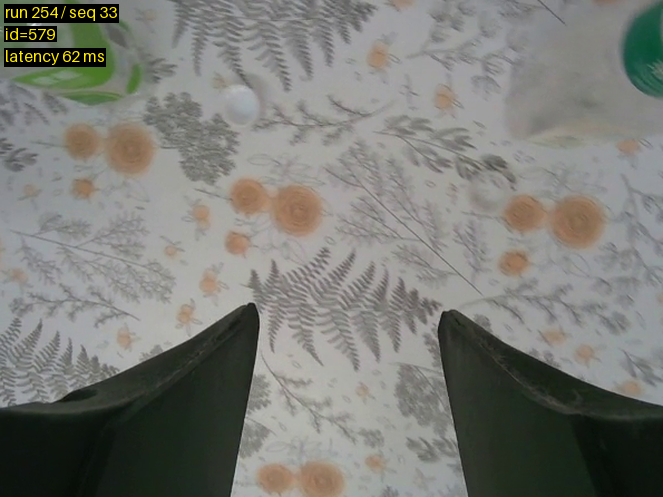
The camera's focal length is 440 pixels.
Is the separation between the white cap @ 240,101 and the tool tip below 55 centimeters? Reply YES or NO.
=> YES
